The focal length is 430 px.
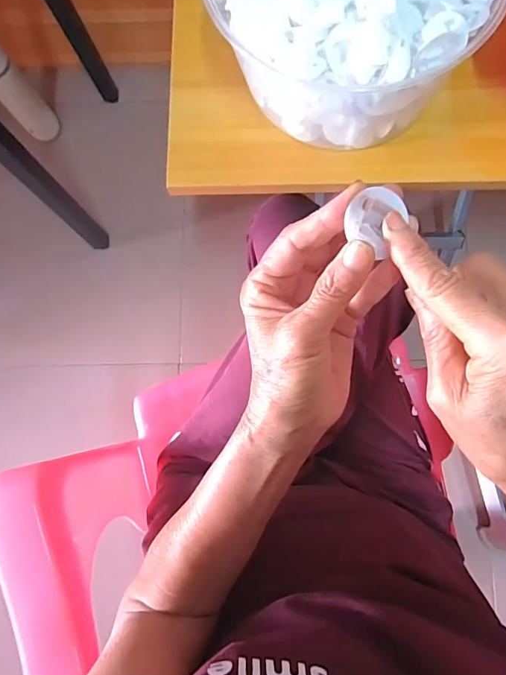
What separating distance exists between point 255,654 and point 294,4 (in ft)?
1.406

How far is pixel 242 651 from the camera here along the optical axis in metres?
0.215

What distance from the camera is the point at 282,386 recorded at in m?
0.214

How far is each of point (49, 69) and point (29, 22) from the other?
134 millimetres

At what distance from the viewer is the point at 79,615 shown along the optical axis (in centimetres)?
36.7

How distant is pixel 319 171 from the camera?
1.428 ft

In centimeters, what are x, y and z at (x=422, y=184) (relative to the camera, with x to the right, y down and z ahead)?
(16.8, -14.8, 41.1)

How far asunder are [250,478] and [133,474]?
0.309m

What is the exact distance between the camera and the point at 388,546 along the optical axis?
0.324 meters

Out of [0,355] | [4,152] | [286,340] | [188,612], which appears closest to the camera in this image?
[286,340]

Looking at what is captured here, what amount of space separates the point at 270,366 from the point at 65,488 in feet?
0.952

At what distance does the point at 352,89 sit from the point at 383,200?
17.7 centimetres

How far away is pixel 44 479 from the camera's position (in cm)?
38.2

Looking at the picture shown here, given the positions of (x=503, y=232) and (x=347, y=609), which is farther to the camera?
(x=503, y=232)

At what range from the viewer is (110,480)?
478 mm

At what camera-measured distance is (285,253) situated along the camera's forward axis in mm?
219

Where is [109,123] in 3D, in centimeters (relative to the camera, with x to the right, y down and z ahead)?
(-31.3, -48.0, 102.7)

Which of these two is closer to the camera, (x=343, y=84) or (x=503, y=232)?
(x=343, y=84)

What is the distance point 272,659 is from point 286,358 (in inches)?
6.12

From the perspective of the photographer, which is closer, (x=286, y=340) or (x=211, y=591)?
(x=286, y=340)

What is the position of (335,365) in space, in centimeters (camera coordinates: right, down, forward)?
(4.9, 1.6, 24.0)

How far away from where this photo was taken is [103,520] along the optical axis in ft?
1.485

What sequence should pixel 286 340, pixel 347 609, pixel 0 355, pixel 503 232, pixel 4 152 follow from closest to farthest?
1. pixel 286 340
2. pixel 347 609
3. pixel 4 152
4. pixel 503 232
5. pixel 0 355
